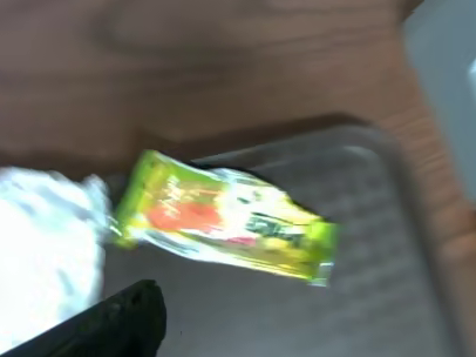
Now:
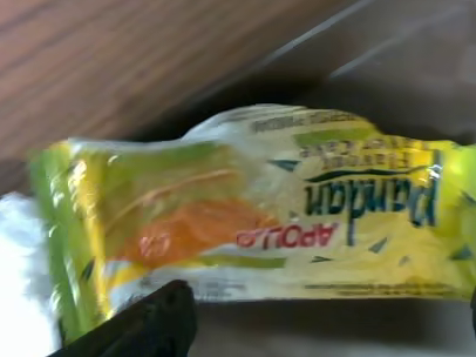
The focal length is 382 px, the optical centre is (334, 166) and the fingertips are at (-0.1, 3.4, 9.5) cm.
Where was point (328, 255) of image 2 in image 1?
[247, 248]
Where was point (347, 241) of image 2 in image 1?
[259, 245]
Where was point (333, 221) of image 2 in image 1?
[255, 235]
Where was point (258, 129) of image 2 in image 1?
[238, 181]
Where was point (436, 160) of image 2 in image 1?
[311, 224]
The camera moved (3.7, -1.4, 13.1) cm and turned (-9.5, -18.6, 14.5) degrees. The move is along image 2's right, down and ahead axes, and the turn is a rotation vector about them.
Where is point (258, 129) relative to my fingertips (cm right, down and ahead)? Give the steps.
In image 1: (238, 181)
Lens distortion: small
With the camera's turn undone = (238, 181) rotated by (9.5, 18.6, -14.5) degrees = (362, 126)
Shift in x = 362 - 258 = 104 px
Pixels from centre = 362 - 334 = 28 px
Depth = (focal length * move right - pixels from centre * move ahead) / shift = (382 * 3.7 - 28 * 13.1) / 104 = (1413.4 - 366.8) / 104 = 1046.6 / 104 = 10.1 cm
Right of the camera = (x - centre x) * depth / focal length = (258 - 334) * 10.1 / 382 = -2.0 cm
Down from the camera = (y - centre y) * depth / focal length = (129 - 166) * 10.1 / 382 = -1.0 cm
Offset = (right, down, depth) - fingertips = (-2.0, -1.0, 10.1) - (-0.1, 3.4, 9.5) = (-1.9, -4.4, 0.6) cm
If I closed now, would that point be between the fingertips? no
